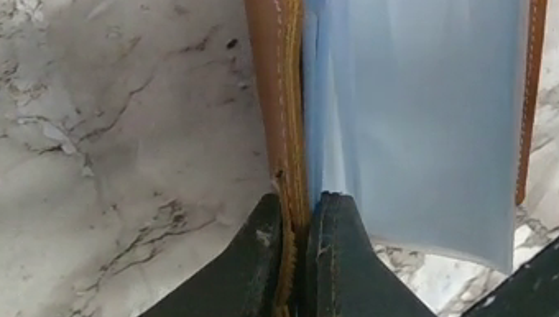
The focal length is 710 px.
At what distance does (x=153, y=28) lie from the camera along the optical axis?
18.0cm

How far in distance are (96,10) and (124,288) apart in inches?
3.01

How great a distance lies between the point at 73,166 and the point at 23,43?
3.3cm

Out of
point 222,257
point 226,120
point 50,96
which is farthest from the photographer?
point 226,120

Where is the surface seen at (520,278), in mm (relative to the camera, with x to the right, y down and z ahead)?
(109, 54, 318)

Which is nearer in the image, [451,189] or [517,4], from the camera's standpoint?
[517,4]

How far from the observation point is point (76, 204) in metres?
0.184

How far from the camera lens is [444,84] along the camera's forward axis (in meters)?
0.196

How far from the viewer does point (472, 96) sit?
197mm

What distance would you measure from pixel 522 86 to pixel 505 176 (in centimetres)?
2.7

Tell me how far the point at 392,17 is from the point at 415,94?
24mm

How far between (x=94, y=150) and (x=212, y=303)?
10.2 cm

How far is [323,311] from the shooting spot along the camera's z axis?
85 millimetres

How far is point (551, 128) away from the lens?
294 millimetres

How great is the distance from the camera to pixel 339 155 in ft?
0.650

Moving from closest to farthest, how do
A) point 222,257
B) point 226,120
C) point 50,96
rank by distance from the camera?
point 222,257 < point 50,96 < point 226,120

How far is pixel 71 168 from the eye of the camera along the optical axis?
0.591 ft

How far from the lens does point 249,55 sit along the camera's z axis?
0.198 metres

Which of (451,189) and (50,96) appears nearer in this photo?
(50,96)

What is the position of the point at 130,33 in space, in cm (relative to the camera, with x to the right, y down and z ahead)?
(-3.6, -3.1, 17.6)

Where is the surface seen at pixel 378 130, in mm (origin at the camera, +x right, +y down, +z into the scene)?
(29, -8, 201)

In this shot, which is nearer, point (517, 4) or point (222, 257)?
point (222, 257)

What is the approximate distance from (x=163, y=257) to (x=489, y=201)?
95 mm
